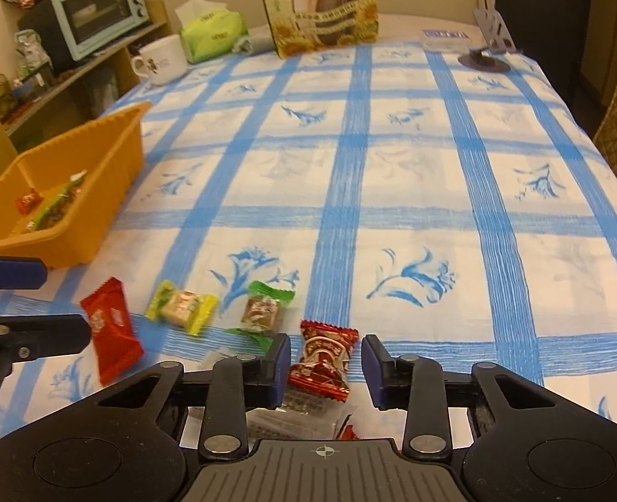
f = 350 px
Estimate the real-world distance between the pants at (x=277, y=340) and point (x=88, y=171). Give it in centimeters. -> I can't see the pants here.
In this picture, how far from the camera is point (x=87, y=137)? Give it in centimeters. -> Relative to the camera, point (x=87, y=137) sits at a depth of 37.0 centimetres.
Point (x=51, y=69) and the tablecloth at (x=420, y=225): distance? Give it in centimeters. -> In the real scene, point (x=51, y=69) and the tablecloth at (x=420, y=225) are separated by 130.9 centimetres, point to point.
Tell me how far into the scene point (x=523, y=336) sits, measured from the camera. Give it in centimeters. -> The z-distance from the camera to point (x=523, y=336) is 17.9 centimetres.
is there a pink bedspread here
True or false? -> false
